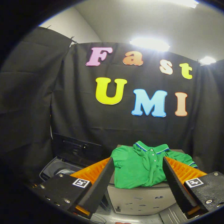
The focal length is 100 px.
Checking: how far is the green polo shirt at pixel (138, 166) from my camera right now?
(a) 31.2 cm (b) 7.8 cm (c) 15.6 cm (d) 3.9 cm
(a)
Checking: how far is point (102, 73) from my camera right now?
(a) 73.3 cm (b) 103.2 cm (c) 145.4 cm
(b)
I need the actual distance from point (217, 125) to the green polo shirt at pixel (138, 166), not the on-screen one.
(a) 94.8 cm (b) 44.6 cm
(a)
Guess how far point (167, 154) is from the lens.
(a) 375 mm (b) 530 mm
(a)
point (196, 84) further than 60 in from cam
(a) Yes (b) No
(b)
